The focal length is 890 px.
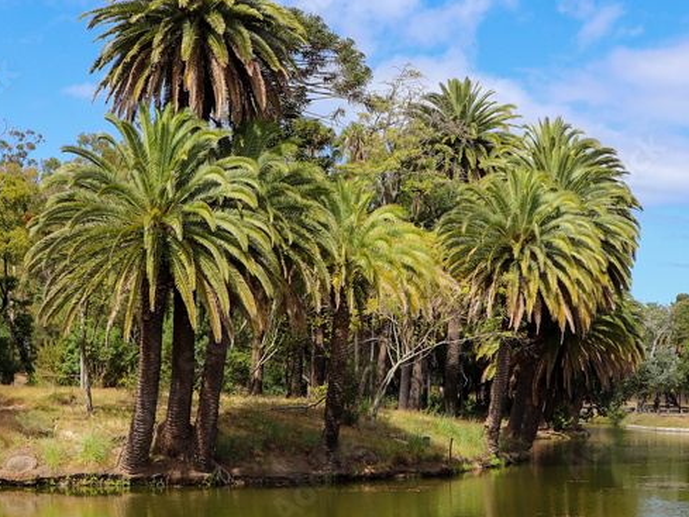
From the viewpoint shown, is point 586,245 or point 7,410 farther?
point 586,245

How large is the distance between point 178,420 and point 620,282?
25.2m

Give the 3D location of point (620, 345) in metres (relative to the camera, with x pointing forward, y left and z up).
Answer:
(47.36, -13.85, -4.39)

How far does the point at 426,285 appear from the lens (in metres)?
32.3

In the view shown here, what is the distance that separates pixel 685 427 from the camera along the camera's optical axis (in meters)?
77.9

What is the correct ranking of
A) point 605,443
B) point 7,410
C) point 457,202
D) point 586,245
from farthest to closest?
point 605,443 → point 457,202 → point 586,245 → point 7,410

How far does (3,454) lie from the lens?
26724 millimetres

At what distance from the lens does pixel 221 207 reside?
26.0 meters

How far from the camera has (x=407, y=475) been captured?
3248 centimetres

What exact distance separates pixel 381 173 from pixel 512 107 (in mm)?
12097

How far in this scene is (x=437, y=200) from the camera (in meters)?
46.3

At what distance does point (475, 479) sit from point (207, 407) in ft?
34.3

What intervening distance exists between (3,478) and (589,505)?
16861 mm

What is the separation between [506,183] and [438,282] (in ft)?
25.6

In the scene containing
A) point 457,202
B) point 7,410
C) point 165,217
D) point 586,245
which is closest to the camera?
point 165,217

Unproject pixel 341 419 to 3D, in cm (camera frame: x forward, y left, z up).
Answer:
(3358, 17, -595)

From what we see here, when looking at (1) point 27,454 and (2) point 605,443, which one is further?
(2) point 605,443

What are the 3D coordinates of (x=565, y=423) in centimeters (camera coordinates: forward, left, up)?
(6225, -1462, -1099)

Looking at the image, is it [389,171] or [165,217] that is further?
[389,171]

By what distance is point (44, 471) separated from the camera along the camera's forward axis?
85.9ft

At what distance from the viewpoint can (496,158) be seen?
1750 inches

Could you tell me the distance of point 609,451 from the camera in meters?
48.6

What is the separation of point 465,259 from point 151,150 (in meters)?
15.8
